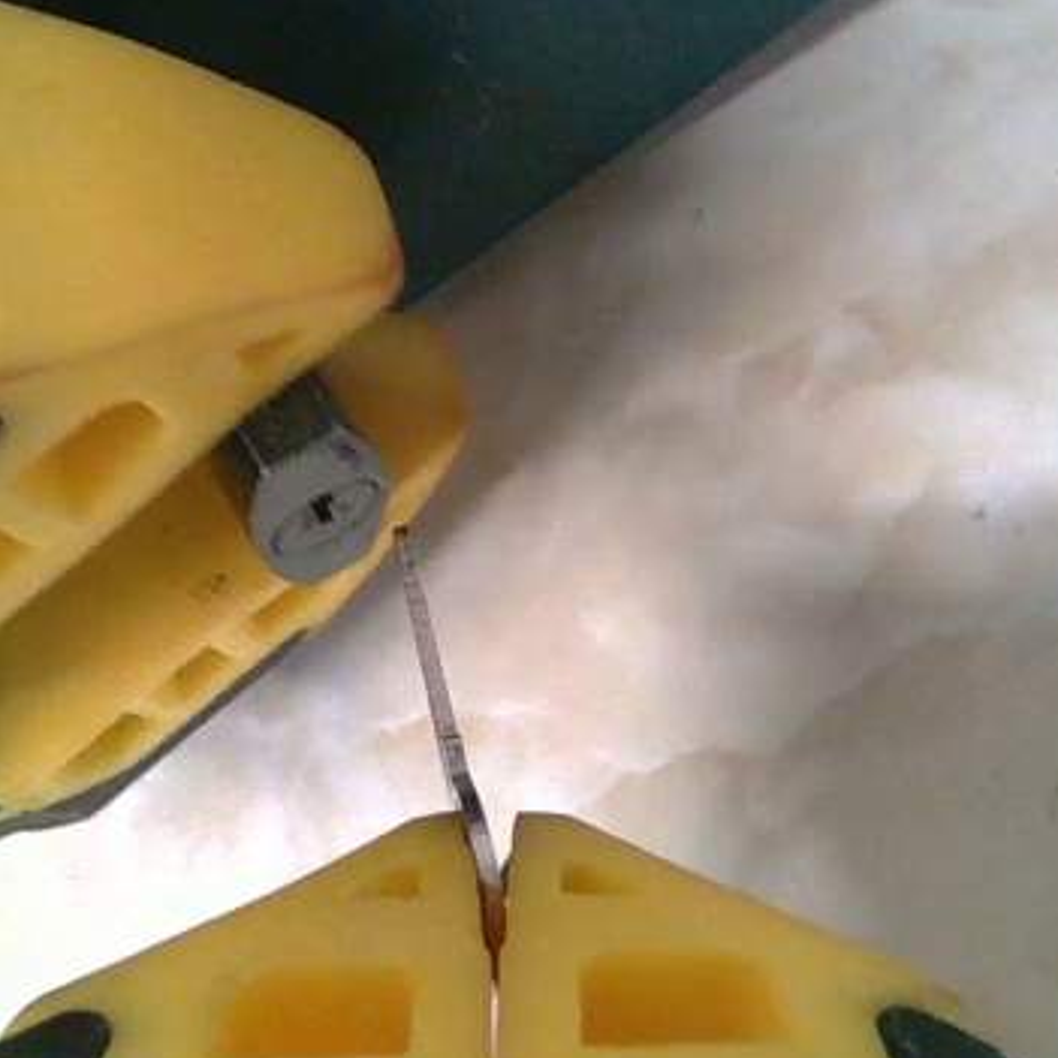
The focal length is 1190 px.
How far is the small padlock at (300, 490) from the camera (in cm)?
10.7
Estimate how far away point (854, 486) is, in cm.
10.9
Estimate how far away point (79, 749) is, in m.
0.12
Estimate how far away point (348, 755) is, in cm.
15.6
